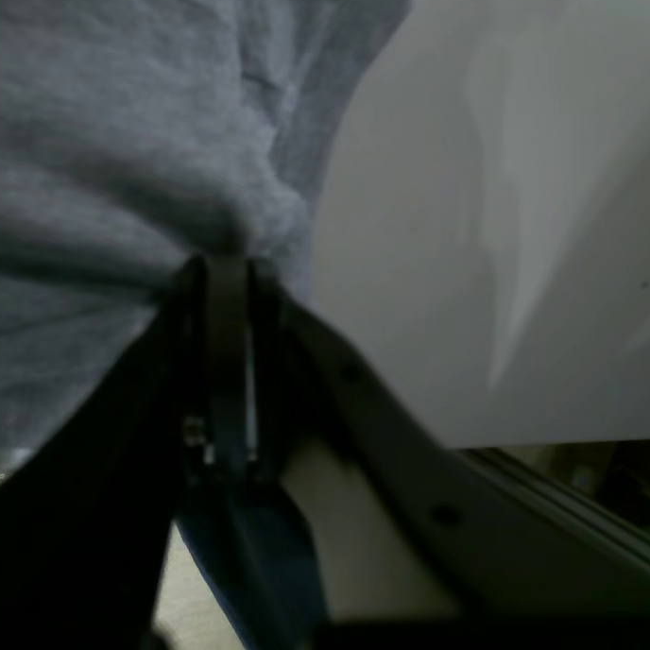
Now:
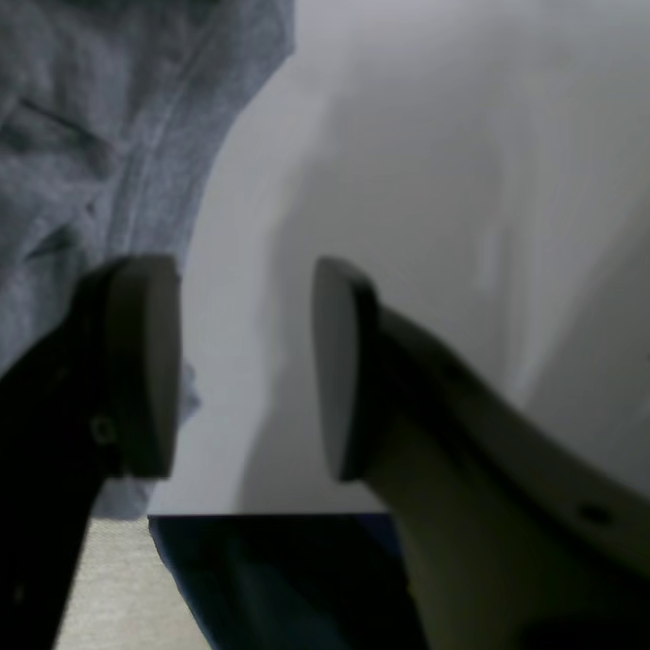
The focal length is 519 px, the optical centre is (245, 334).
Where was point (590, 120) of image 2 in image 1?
[583, 35]
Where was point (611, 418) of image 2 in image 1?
[604, 350]
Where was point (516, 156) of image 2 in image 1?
[504, 76]
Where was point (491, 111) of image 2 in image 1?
[477, 27]
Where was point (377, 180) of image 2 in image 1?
[356, 107]
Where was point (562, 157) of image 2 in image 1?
[553, 76]
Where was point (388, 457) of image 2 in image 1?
on the gripper
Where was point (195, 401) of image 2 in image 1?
hidden
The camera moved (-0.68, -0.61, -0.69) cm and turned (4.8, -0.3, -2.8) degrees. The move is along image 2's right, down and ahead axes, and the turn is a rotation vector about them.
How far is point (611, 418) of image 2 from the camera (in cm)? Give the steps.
Match in image 1: (604, 350)
Lens distortion: small
With the camera's turn undone = (604, 350) rotated by (-4.8, 0.3, 2.8) degrees = (608, 412)
Parallax in y = 412 - 418 = -6 px, too small to triangulate
Depth by eye ≈ 37.8 cm
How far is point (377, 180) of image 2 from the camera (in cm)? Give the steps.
Match in image 1: (356, 107)
Lens distortion: small
With the camera's turn undone = (356, 107) rotated by (-4.8, 0.3, 2.8) degrees = (365, 162)
Parallax in y = 162 - 180 = -18 px
Pixels from centre = 162 - 334 = -172 px
Depth = (focal length × move down - pixels from centre × move ahead) / parallax = (519 × (-0.61) - (-172) × (-0.69)) / (-18) = (-316.59 - 118.68) / (-18) = -435.27 / (-18) = 24.2 cm
